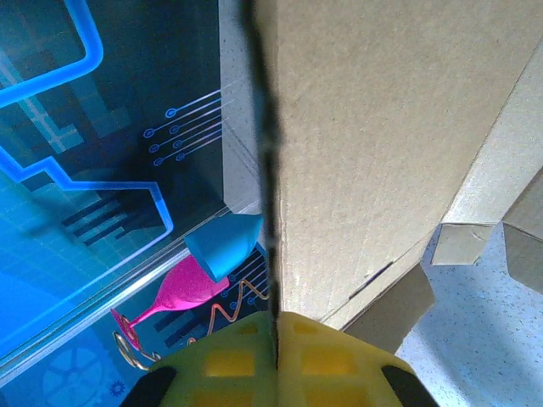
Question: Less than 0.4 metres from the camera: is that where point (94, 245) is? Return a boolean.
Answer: False

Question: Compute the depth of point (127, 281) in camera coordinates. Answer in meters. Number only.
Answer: 0.765

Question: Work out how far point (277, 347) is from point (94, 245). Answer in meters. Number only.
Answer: 0.626

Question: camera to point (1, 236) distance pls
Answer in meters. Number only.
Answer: 0.439

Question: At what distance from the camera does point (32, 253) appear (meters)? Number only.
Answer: 0.508

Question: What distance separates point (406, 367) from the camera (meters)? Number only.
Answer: 0.062

